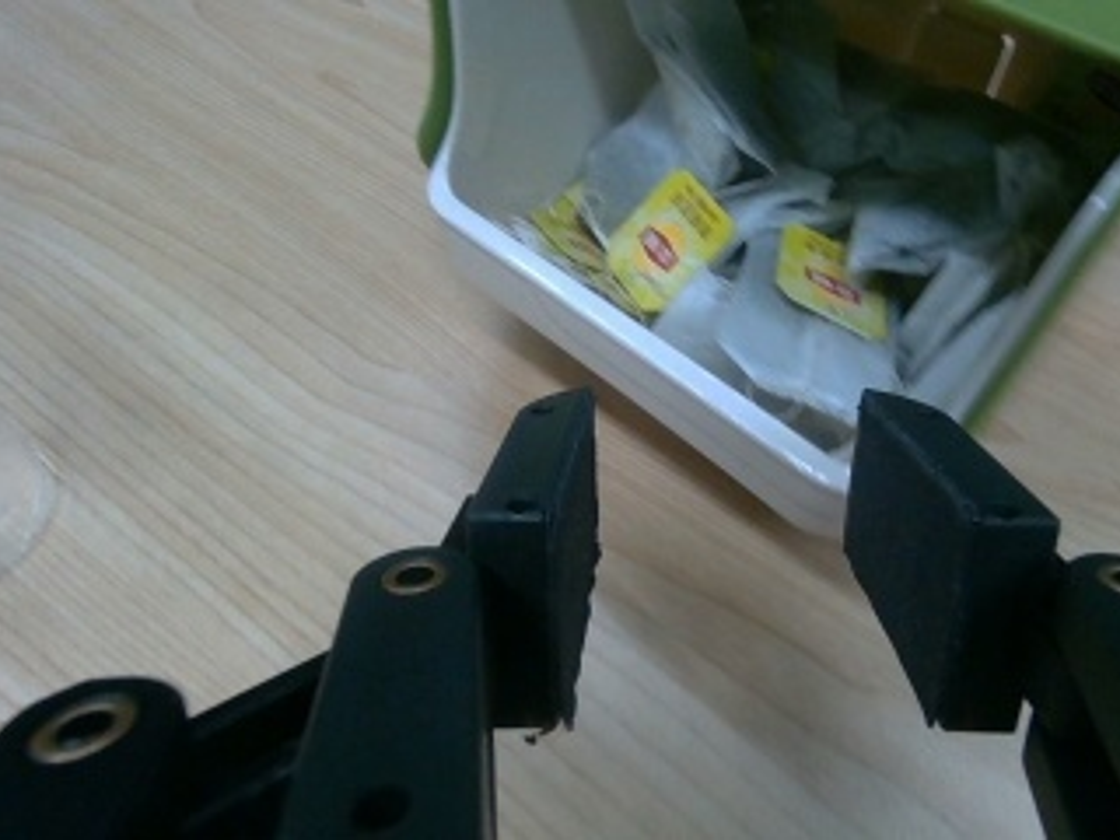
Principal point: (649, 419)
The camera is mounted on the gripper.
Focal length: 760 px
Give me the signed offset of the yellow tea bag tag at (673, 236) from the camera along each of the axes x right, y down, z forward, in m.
0.006, -0.047, 0.194
